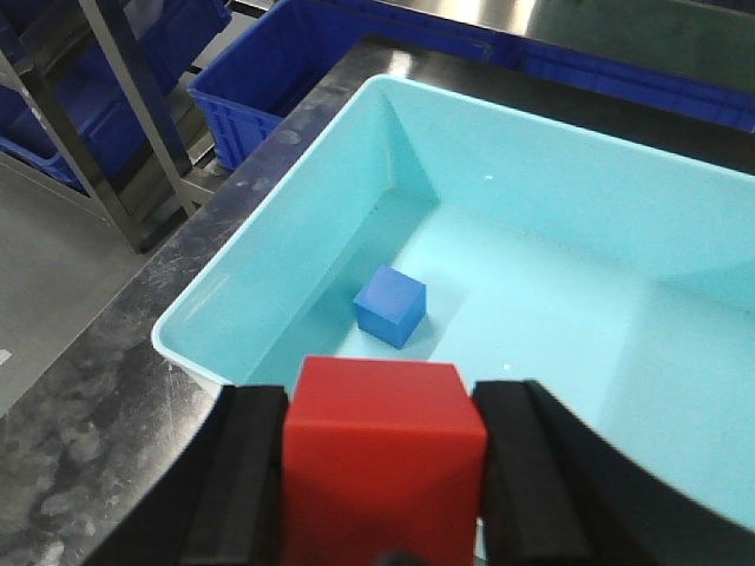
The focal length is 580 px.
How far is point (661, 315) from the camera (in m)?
0.39
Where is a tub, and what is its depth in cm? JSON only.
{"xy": [273, 236], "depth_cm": 35.3}
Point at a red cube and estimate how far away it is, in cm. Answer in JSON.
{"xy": [383, 430], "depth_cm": 9.5}
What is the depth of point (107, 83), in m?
1.39
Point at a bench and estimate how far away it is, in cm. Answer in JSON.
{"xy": [107, 448], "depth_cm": 36.0}
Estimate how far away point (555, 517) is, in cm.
7.7
